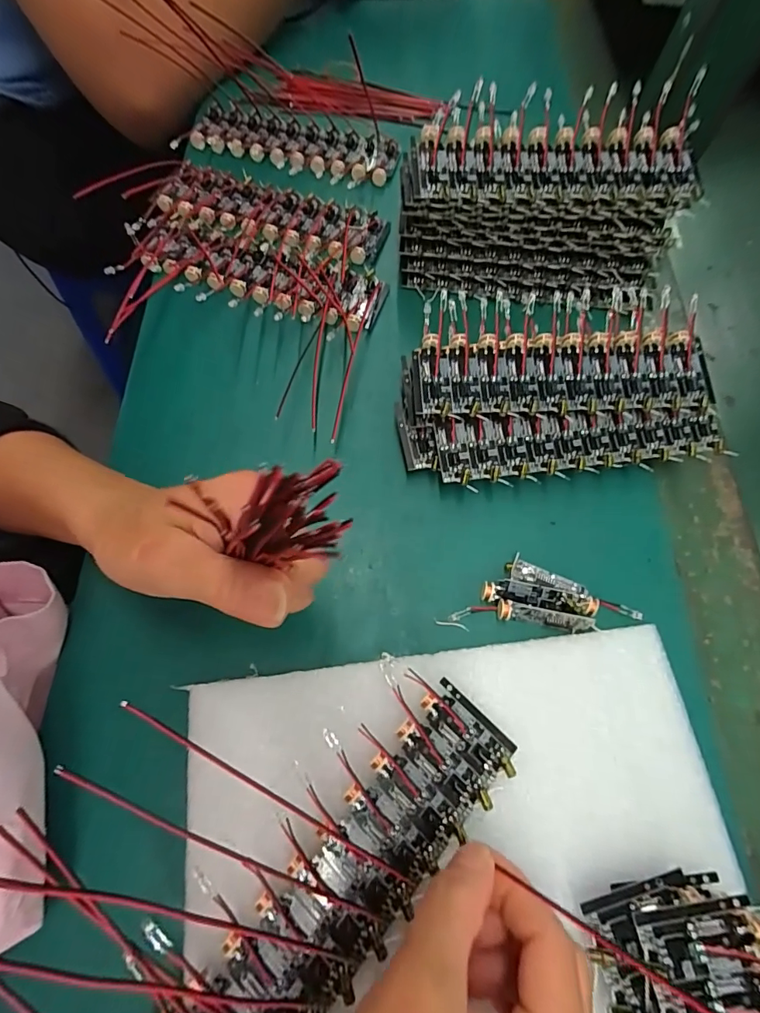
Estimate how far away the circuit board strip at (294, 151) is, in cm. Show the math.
Edge pixels: (193, 126), (397, 166)
Physical size: about 15.6 cm
Size in pixels = sqrt((397 - 193)^2 + (166 - 126)^2) = 208 px
Focal length: about 460 px
Distance = focal length * physical size / size in pixels = 460 * 15.6 / 208 = 34.5 cm
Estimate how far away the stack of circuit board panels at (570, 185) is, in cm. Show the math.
Edge pixels: (400, 185), (701, 185)
Physical size: about 18.6 cm
Size in pixels = 701 - 400 = 301 px
Distance = focal length * physical size / size in pixels = 460 * 18.6 / 301 = 28.4 cm
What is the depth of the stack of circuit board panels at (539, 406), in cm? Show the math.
Edge pixels: (396, 408), (715, 408)
Physical size: about 17.7 cm
Size in pixels = 715 - 396 = 319 px
Distance = focal length * physical size / size in pixels = 460 * 17.7 / 319 = 25.5 cm
